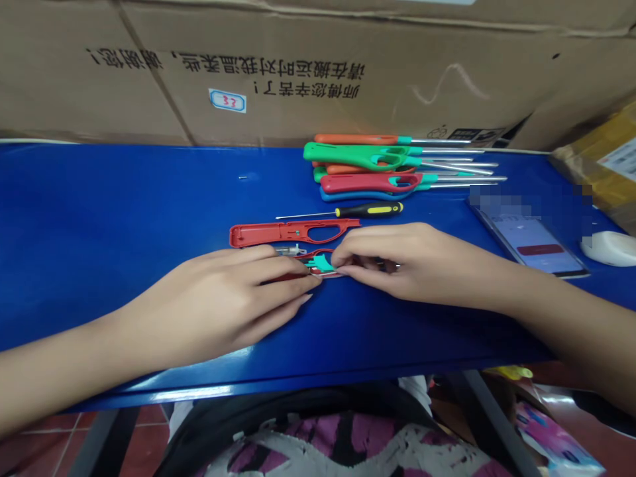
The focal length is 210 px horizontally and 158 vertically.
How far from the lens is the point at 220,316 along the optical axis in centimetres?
11.9

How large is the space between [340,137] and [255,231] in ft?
0.727

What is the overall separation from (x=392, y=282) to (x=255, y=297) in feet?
0.351

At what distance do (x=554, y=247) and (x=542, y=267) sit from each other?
0.158 feet

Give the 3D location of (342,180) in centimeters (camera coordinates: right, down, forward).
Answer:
(2.9, -9.4, 26.4)

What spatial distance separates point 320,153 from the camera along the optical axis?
262 mm

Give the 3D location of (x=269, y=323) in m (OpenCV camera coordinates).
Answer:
(-0.037, 0.085, 0.158)

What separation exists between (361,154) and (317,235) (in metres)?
0.149

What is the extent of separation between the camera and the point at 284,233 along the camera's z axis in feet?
0.795

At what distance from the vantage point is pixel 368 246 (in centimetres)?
16.0

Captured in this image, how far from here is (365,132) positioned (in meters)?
0.333

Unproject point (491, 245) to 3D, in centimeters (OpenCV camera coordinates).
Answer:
(21.5, 1.1, 27.7)

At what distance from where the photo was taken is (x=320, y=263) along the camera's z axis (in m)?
0.219

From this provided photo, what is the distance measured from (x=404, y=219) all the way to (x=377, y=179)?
0.253 ft

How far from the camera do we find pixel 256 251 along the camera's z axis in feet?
0.525

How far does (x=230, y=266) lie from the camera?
0.459 ft

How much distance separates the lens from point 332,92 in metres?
0.269
